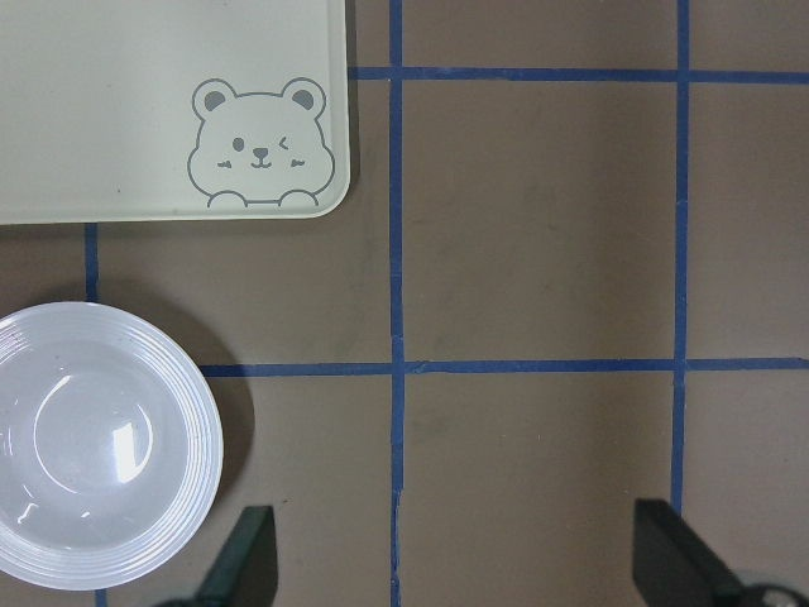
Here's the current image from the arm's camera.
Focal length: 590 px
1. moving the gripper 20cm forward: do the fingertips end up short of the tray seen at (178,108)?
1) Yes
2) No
1
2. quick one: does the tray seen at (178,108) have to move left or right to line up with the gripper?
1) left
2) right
2
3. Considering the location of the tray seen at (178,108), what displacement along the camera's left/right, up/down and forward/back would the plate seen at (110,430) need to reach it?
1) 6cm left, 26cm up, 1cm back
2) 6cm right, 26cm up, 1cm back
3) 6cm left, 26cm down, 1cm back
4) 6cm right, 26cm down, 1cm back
2
